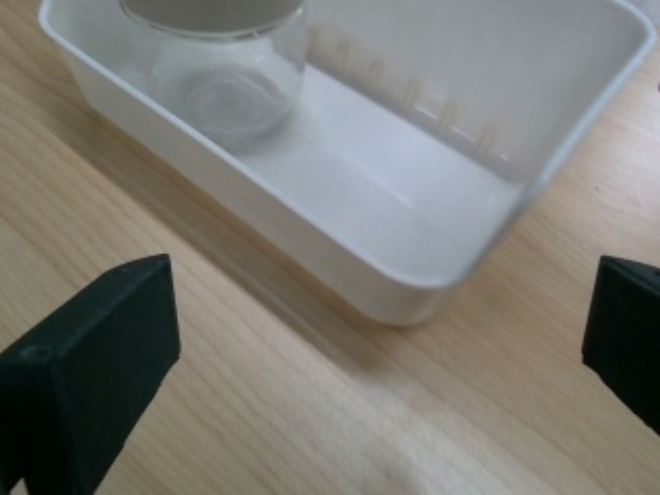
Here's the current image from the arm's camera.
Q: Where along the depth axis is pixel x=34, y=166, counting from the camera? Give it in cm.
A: About 21.8 centimeters.
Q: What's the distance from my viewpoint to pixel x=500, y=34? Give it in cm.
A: Approximately 20.8 centimeters.
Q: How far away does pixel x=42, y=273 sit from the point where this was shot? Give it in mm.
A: Maybe 187 millimeters.
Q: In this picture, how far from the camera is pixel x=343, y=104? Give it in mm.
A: Approximately 259 millimeters.
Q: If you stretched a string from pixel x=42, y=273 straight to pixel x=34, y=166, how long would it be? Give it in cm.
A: approx 6.3 centimeters
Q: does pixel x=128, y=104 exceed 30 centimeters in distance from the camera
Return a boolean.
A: false
